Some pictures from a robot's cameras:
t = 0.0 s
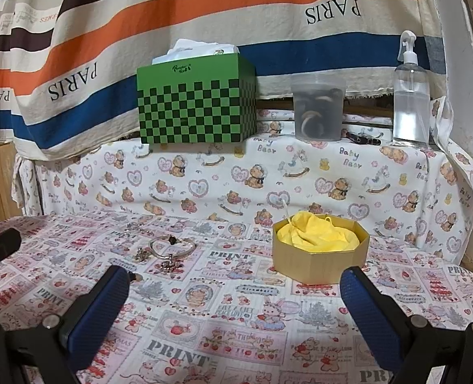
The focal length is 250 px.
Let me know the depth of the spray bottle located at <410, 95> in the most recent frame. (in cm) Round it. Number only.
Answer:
32
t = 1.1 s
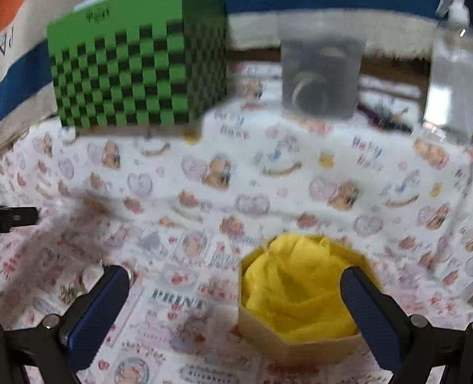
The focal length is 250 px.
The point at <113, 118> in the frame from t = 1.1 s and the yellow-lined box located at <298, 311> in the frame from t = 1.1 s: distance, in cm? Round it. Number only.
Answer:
25
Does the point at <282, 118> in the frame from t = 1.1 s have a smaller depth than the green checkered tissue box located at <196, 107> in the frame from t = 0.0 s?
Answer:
Yep
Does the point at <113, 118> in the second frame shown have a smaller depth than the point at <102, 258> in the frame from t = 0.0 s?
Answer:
Yep
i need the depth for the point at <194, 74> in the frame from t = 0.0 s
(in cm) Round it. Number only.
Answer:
33
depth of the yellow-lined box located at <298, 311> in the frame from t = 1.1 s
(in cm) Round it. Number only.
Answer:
18
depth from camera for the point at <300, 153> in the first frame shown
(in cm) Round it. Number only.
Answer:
36
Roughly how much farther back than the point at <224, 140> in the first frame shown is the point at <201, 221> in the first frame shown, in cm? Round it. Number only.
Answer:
6
